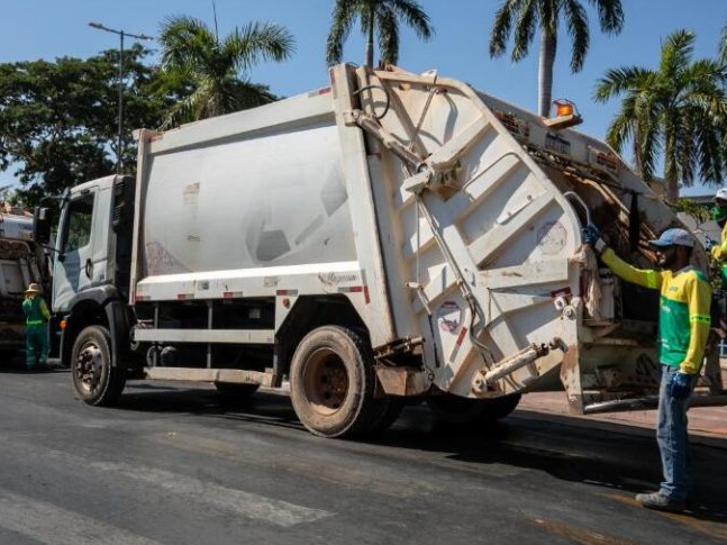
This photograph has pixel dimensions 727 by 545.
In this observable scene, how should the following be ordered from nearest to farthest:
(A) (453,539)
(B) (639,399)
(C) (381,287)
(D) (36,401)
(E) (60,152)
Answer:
(A) (453,539) < (B) (639,399) < (C) (381,287) < (D) (36,401) < (E) (60,152)

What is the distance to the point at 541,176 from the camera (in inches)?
229

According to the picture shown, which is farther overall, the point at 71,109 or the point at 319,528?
the point at 71,109

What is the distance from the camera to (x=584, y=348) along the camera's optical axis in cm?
569

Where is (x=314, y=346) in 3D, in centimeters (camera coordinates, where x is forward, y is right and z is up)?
(718, -43, -65)

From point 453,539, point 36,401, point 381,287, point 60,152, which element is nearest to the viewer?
point 453,539

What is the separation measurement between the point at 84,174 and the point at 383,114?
26395 mm

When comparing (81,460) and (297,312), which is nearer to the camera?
(81,460)

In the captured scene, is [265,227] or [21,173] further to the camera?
[21,173]

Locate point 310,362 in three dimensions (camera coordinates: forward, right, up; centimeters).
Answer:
(725, -47, -80)

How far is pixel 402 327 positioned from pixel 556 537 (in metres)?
2.44

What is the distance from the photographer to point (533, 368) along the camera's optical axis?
18.9 ft

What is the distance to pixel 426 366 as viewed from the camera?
6.39 meters

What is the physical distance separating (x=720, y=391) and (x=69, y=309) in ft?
23.7

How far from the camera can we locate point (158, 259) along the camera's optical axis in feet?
29.4

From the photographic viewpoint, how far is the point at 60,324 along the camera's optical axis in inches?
394

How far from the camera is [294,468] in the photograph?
6010mm

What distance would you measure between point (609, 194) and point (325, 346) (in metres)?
2.86

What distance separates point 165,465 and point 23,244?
36.2 ft

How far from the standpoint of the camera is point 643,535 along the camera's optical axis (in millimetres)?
4565

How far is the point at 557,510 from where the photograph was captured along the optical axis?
499 cm

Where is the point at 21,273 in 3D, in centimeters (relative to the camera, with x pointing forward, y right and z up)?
(1546, -643, -2)

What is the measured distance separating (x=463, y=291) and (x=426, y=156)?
115 centimetres
